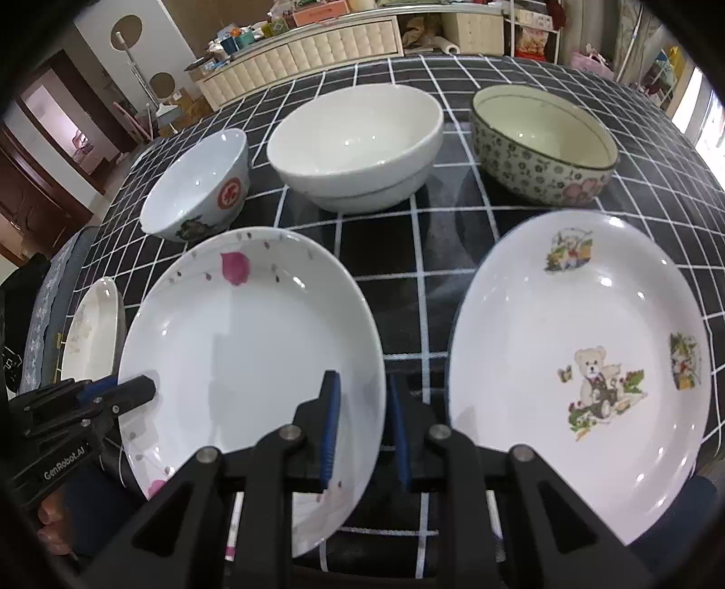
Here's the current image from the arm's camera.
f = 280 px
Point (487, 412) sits 0.10 meters from the camera.
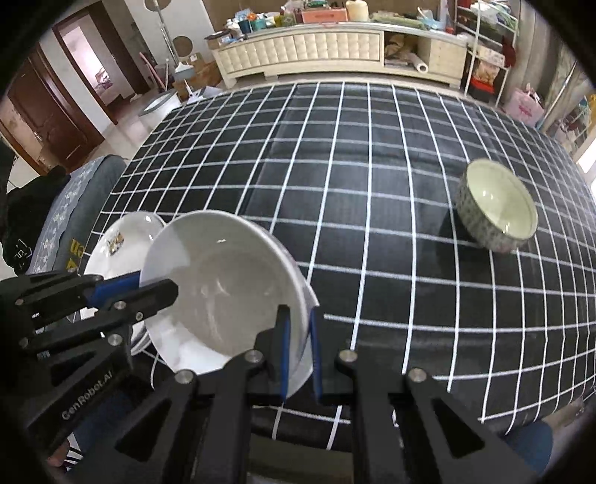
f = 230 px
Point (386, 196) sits 0.24 meters from the camera.
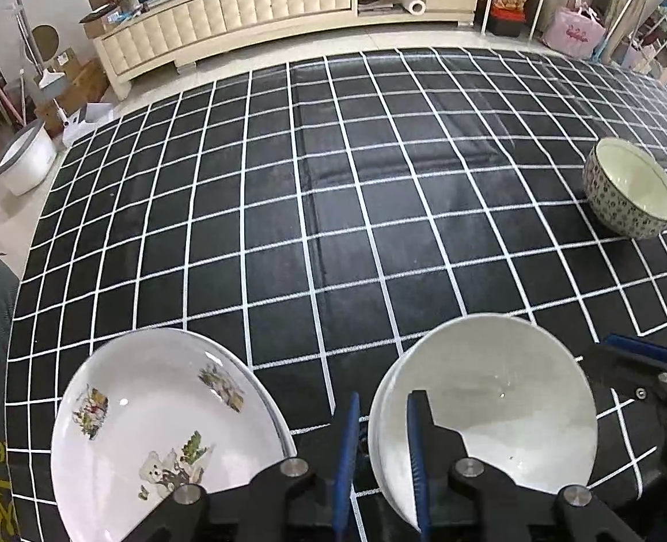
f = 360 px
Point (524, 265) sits 0.24 meters from the camera.
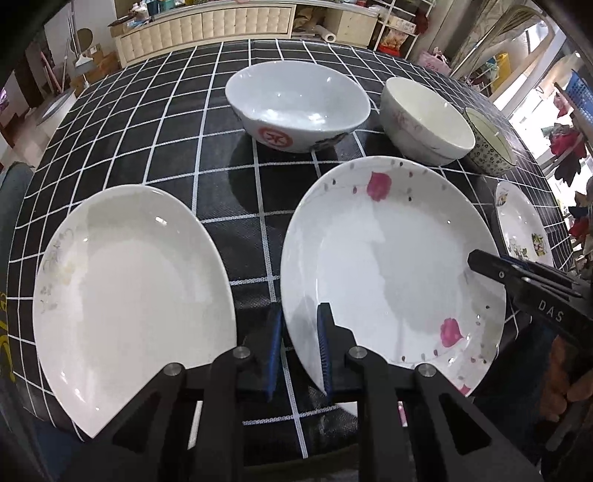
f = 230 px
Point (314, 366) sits 0.10 meters from the camera.
